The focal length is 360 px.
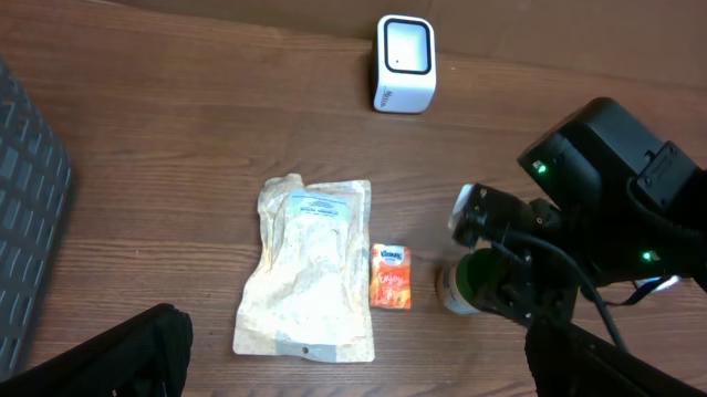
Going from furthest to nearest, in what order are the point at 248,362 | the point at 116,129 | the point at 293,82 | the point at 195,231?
the point at 293,82 > the point at 116,129 > the point at 195,231 > the point at 248,362

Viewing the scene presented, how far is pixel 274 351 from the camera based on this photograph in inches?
14.81

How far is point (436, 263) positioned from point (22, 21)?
67.7 centimetres

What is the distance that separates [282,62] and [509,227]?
433mm

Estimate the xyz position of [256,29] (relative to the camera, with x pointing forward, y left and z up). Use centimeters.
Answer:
(58.8, 16.0, 27.8)

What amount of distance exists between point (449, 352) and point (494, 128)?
0.36 metres

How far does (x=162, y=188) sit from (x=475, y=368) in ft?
1.48

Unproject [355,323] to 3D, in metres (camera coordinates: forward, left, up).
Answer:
(0.419, -0.003, -0.146)

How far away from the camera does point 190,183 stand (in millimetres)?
465

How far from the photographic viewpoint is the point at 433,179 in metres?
0.54

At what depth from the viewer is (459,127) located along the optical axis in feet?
1.92

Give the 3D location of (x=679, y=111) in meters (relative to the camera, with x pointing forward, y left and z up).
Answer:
(0.710, -0.654, 0.175)

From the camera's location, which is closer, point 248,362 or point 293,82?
point 248,362

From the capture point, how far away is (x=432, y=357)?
436 mm

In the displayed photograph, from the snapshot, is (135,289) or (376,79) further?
(376,79)

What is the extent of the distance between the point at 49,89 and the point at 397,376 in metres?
0.58

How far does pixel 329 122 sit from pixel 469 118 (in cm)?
23.7

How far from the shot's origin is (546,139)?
0.25 m

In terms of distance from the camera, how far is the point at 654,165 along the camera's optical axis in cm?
22.0

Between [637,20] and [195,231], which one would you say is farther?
[637,20]

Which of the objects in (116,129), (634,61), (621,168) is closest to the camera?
(621,168)

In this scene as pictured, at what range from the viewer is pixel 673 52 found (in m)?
0.66

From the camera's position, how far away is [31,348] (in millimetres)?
365
